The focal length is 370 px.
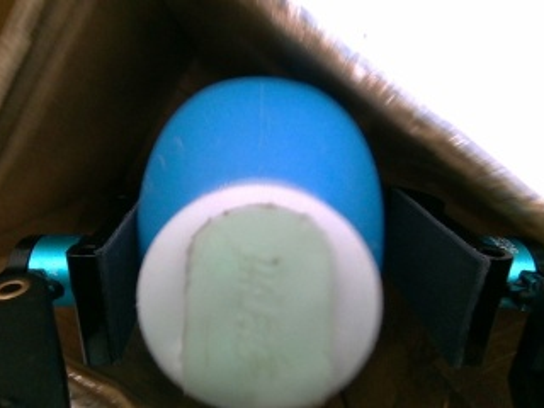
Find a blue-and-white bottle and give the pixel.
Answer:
(260, 255)

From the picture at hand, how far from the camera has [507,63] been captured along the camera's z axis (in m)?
0.232

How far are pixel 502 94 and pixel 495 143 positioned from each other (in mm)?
29

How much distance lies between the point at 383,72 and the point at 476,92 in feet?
0.190

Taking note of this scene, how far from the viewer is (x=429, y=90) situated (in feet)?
0.764

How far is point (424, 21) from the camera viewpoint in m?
0.226

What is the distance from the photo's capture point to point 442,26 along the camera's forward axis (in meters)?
0.227

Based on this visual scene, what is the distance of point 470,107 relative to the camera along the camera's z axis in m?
0.236

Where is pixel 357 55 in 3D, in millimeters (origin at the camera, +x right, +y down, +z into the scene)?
(51, -90, 228)

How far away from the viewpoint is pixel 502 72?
9.16 inches

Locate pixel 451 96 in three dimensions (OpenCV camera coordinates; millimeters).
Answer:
(108, -66, 234)

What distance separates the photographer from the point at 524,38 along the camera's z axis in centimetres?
23.0

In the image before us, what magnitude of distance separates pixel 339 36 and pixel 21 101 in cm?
19.0

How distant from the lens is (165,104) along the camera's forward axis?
22.2cm
